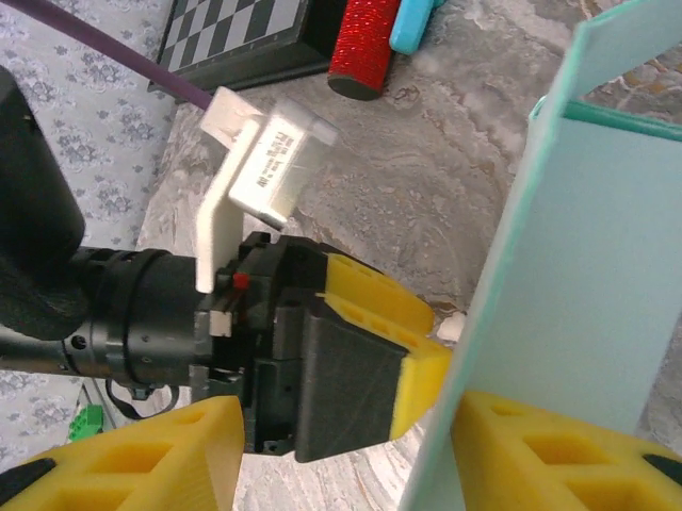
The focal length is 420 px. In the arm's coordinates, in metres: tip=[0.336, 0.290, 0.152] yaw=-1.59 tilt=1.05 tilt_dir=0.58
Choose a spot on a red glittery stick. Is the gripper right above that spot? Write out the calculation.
Red glittery stick: pixel (360, 59)
Going straight down, the gripper lands at: (558, 406)
Gap right in the image ≈ -0.069 m
Gap up in the image ≈ 0.220 m
Image right, in the arm's axes = (cos(yaw), sin(yaw)) = (cos(-1.59), sin(-1.59)) = (-0.019, -1.000)
Image up, in the arm's axes = (-sin(yaw), cos(yaw)) = (1.000, -0.019)
Move = gap right × image right + gap up × image up = -0.069 × (-0.019, -1.000) + 0.220 × (1.000, -0.019) = (0.221, 0.065) m
Target = tip + move = (0.336, 0.290) + (0.221, 0.065) = (0.557, 0.355) m
Length of the move = √(0.221² + 0.065²) = 0.230 m
Lined up (within 0.02 m)? 0.230 ≥ 0.02, so no
